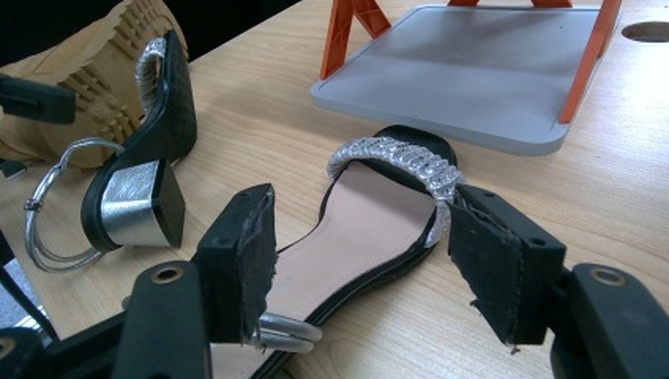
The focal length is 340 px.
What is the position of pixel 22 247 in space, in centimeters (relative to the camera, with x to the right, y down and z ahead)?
(-27.1, 5.1, 29.7)

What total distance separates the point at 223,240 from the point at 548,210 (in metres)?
0.21

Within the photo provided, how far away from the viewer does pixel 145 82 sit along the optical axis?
13.11 inches

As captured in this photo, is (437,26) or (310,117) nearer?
(310,117)

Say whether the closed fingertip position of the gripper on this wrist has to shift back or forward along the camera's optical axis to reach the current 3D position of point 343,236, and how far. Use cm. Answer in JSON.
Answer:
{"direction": "forward", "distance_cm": 9.2}

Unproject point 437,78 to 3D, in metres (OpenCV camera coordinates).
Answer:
(0.103, -0.110, 0.340)

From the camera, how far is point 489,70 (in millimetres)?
331

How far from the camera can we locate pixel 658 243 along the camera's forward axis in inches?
7.30

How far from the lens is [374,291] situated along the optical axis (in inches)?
7.86

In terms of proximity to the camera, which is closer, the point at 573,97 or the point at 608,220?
the point at 608,220

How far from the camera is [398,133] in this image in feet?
0.88

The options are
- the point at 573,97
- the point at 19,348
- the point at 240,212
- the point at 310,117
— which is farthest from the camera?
the point at 310,117

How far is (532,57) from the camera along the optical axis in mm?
332

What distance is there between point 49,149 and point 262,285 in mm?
371

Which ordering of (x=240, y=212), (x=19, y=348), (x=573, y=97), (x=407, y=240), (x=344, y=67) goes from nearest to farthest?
(x=19, y=348)
(x=240, y=212)
(x=407, y=240)
(x=573, y=97)
(x=344, y=67)

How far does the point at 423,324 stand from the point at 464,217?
0.11m

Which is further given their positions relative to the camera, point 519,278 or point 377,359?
point 377,359

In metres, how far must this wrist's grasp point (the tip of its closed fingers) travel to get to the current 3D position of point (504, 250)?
0.05

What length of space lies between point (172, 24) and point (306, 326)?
1.642ft

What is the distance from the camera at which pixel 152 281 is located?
6.5 cm

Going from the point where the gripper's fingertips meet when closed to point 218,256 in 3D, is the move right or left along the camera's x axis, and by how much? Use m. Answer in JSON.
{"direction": "left", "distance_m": 0.032}

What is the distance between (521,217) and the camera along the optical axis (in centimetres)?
8.1

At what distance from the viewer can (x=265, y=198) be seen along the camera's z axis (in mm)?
94

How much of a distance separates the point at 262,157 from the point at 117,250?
0.14m

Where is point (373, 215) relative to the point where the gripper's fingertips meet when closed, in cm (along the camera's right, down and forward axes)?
(1.6, 1.1, 10.8)

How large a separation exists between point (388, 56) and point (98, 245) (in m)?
0.34

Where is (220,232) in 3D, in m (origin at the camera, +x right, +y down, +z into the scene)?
(-0.025, 0.010, 0.075)
